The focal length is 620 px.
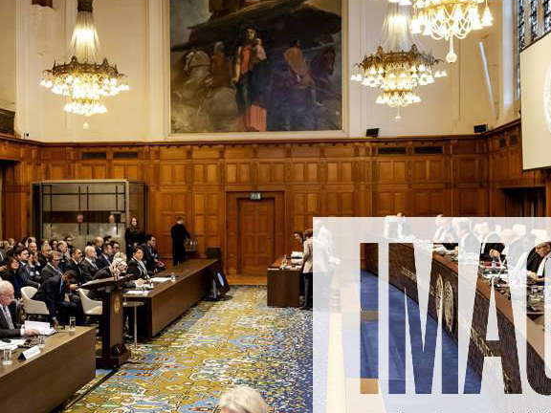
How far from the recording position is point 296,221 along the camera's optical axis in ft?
56.3

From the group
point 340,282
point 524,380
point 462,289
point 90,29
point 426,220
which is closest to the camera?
point 524,380

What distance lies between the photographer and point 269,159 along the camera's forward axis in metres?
17.1

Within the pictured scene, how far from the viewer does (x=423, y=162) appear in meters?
16.8

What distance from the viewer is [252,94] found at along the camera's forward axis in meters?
17.0

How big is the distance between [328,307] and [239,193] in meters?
6.38

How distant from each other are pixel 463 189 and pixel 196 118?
24.3ft

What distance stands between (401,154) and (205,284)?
691cm

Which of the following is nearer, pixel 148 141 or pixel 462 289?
pixel 462 289

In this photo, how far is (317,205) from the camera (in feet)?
56.1

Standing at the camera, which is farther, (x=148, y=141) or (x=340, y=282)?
(x=148, y=141)

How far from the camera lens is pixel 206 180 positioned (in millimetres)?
17178

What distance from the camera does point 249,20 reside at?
17.0 m

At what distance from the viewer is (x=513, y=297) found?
6306 mm

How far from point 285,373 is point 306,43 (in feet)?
37.5

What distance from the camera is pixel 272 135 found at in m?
17.0

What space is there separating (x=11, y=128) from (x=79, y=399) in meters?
11.0

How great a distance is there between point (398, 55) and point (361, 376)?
6.14 metres

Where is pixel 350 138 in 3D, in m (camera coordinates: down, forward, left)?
(-1.84, 16.81, -1.99)

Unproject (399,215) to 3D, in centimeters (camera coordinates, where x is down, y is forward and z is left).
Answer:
(20, 1462, -283)

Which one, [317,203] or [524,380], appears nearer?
[524,380]

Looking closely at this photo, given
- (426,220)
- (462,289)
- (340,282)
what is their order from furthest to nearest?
(426,220) > (340,282) > (462,289)

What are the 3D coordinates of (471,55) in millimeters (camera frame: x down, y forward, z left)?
(-3835, 16176, -4936)
